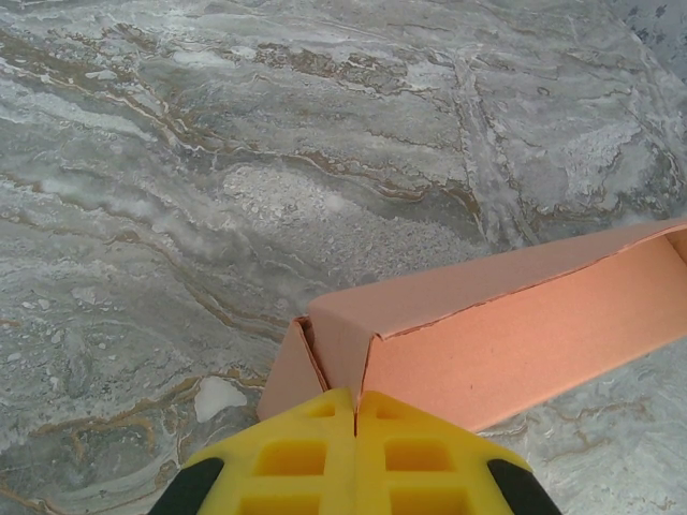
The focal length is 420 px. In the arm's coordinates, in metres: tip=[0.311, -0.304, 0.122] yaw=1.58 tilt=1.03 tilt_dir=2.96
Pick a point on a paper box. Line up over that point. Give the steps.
Paper box: at (478, 340)
Going straight down, the gripper lands at: (281, 464)
Error right in the picture ≈ 0.042 m
Error up in the picture ≈ 0.026 m
Picture right, in the arm's axes = (cos(yaw), sin(yaw)) = (cos(1.58), sin(1.58)) = (-0.009, 1.000)
Picture up, in the arm's axes = (-sin(yaw), cos(yaw)) = (-1.000, -0.009)
Move = error right × picture right + error up × picture up = 0.042 × (-0.009, 1.000) + 0.026 × (-1.000, -0.009) = (-0.026, 0.042) m
New position = tip + move = (0.311, -0.304) + (-0.026, 0.042) = (0.285, -0.262) m
Length of the move = √((-0.026)² + 0.042²) = 0.049 m
Lined up already (within 0.02 m)? 0.049 ≥ 0.02, so no
